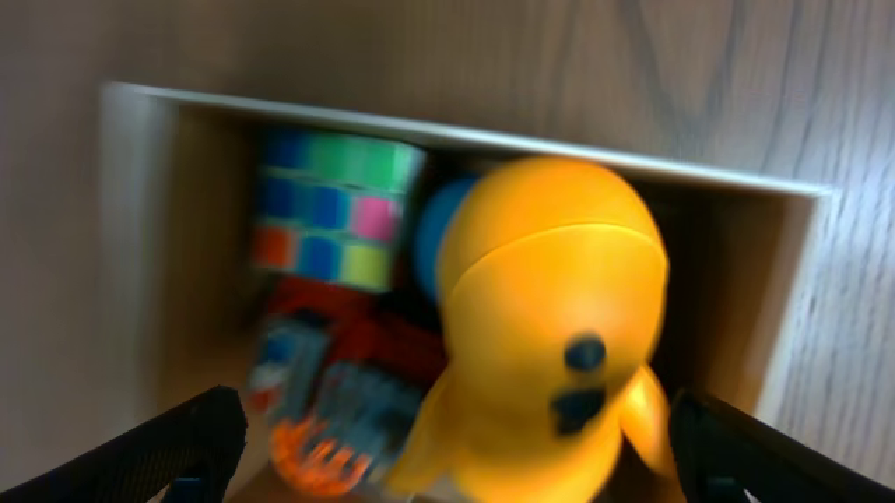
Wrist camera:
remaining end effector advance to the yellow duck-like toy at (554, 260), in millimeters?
17
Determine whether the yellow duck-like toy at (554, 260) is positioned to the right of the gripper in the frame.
yes
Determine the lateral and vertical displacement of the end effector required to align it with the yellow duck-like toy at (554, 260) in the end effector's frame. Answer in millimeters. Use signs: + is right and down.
[23, -27]
